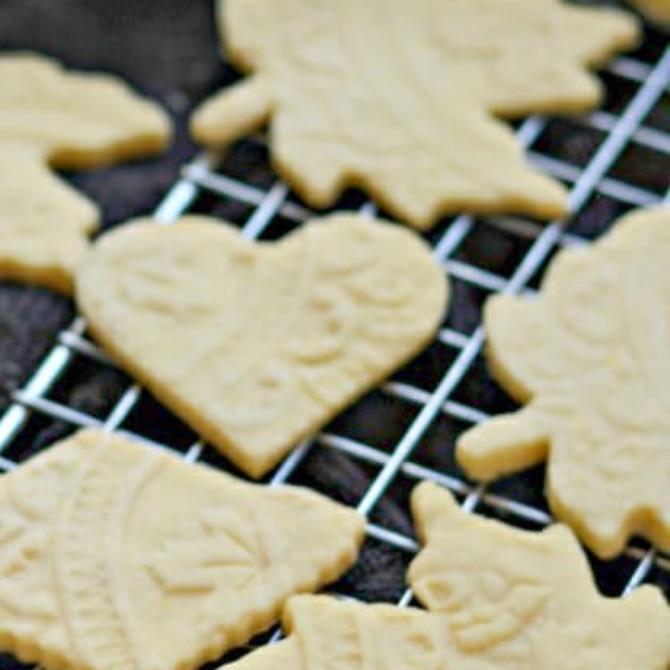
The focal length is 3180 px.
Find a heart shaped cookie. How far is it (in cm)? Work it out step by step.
Position in the image: (259, 321)
Endpoints: (90, 324), (441, 318)
Span in pixels = √((441 − 90)² + (324 − 318)²) = 351 px
True span ≈ 5.8 cm
Distance from the camera = focal length × true span / span in pixels = 3180 × 5.8 / 351 = 52.5 cm
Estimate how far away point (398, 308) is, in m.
0.53
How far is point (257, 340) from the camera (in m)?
0.52
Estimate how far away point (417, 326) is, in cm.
52.2
